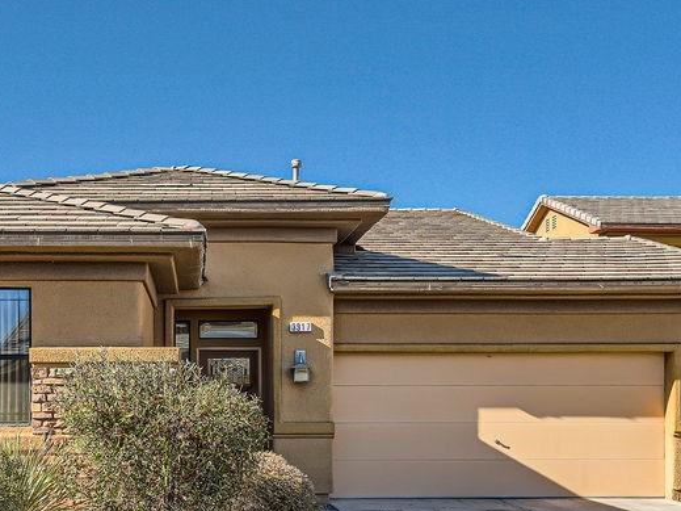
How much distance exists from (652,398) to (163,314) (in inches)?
289

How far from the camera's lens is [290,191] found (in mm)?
11590

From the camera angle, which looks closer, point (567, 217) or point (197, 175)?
point (197, 175)

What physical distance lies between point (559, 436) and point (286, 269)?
4701mm

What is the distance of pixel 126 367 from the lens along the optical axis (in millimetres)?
7575

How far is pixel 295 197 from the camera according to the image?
1134 cm

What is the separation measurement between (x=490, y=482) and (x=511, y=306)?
2581 mm

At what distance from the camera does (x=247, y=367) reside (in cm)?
1218

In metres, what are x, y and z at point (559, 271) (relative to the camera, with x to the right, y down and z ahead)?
(3.13, 0.25, 12.23)

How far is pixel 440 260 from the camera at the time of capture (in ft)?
41.2

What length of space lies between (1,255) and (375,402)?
5833 millimetres

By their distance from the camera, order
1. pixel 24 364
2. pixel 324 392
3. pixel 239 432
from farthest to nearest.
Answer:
pixel 324 392, pixel 24 364, pixel 239 432

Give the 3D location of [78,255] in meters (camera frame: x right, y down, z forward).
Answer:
(-2.92, -0.01, 8.62)

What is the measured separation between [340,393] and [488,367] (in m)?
2.23

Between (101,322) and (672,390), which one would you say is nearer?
(101,322)

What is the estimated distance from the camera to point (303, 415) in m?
11.3

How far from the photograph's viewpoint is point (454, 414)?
11978 millimetres

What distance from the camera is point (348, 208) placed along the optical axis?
1128cm

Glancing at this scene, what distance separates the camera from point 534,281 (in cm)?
1184

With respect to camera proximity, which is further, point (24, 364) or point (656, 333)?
point (656, 333)

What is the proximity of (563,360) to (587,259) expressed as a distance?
164 cm

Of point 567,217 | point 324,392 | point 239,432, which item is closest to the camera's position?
point 239,432

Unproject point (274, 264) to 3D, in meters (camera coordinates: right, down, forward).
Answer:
(-0.96, 0.14, 11.53)
